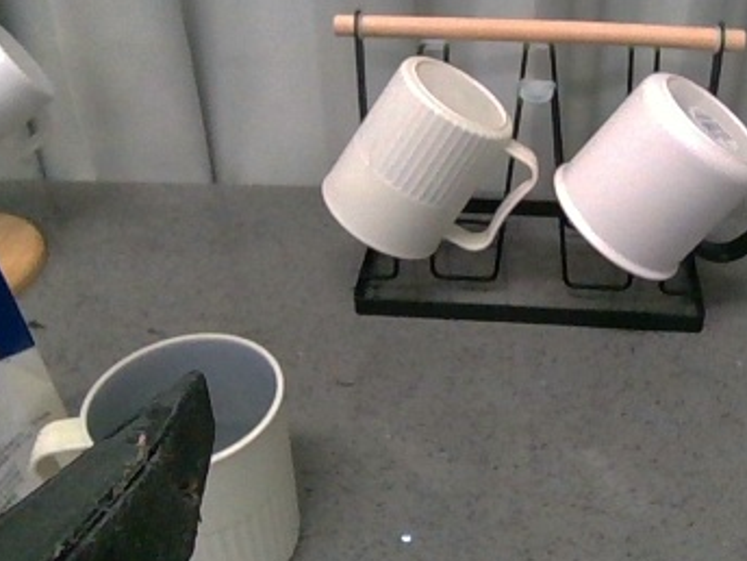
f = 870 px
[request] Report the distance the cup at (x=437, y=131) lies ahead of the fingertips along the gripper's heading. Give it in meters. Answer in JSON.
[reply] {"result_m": 0.355}
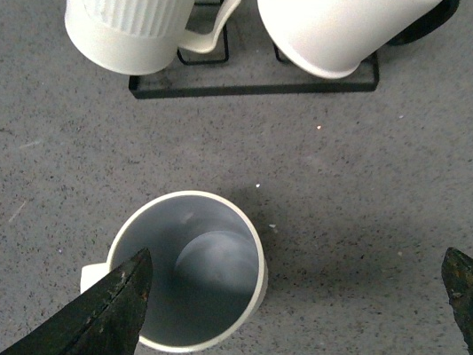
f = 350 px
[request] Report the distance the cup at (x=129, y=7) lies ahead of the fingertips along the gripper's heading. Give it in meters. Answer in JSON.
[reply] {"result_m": 0.155}
